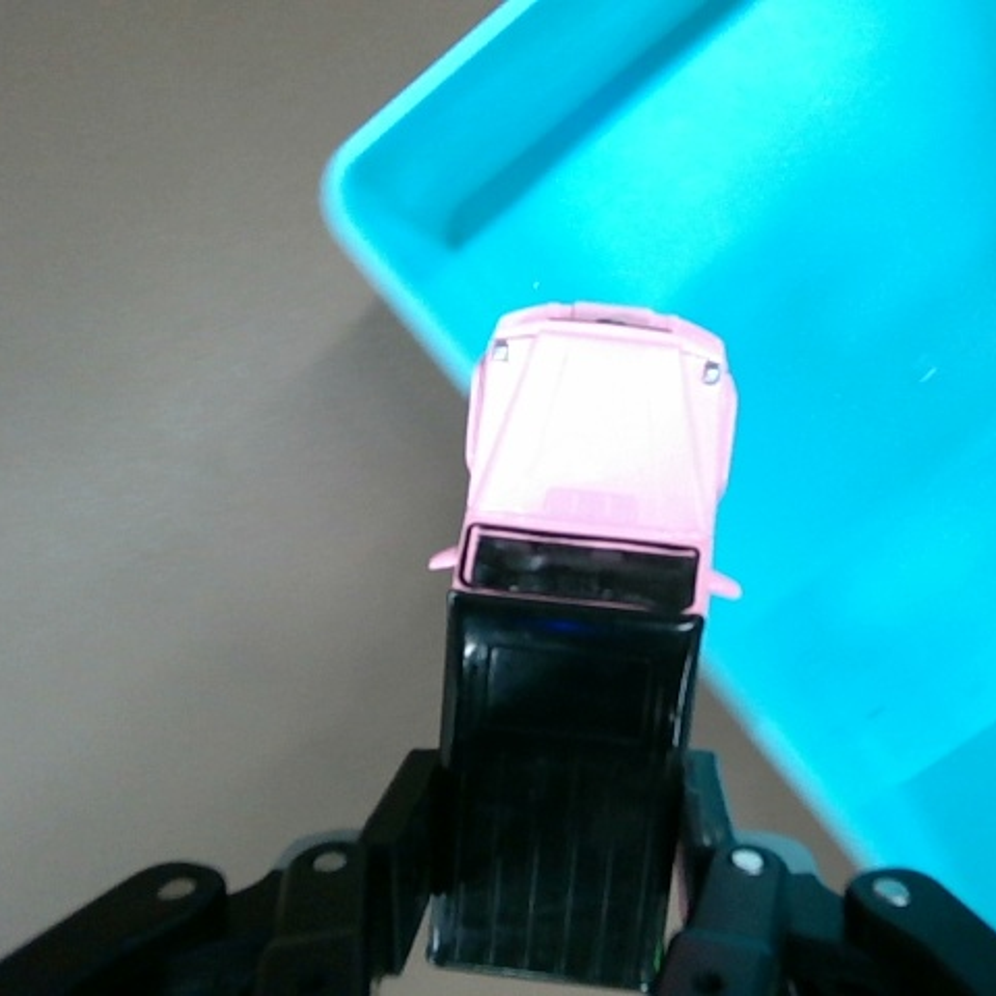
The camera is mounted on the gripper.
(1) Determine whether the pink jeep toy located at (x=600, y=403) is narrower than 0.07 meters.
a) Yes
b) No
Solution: a) Yes
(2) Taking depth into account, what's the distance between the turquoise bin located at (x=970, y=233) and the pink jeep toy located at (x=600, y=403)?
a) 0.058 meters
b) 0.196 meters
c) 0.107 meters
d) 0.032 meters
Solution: b) 0.196 meters
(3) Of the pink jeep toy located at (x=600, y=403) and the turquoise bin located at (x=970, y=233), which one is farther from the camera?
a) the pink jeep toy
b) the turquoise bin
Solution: b) the turquoise bin
